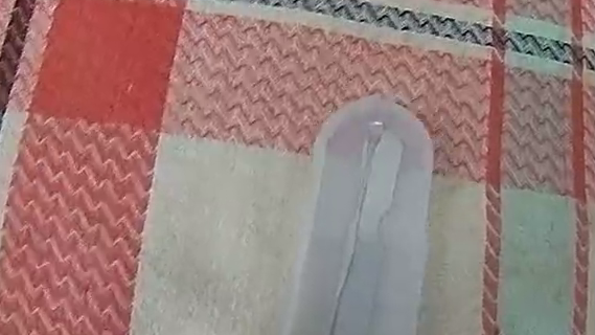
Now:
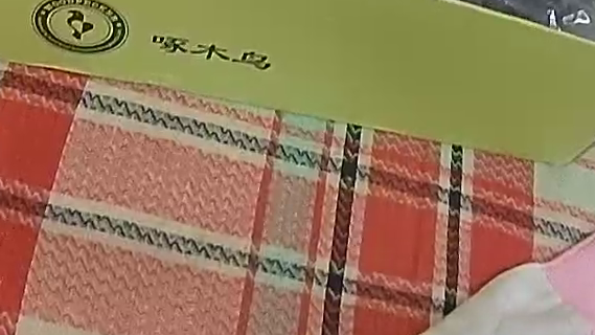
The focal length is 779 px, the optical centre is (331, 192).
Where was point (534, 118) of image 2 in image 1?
out of view
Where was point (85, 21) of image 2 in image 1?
out of view
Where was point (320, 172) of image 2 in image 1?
out of view
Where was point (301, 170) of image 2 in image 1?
out of view
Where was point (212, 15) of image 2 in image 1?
out of view
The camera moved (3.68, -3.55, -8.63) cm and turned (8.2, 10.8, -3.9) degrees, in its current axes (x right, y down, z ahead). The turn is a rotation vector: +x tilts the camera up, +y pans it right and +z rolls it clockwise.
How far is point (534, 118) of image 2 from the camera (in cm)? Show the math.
Match in image 1: out of view, so can't triangulate
Depth ≈ 32.8 cm
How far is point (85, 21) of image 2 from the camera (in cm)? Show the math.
Match in image 1: out of view, so can't triangulate
Depth ≈ 26.9 cm
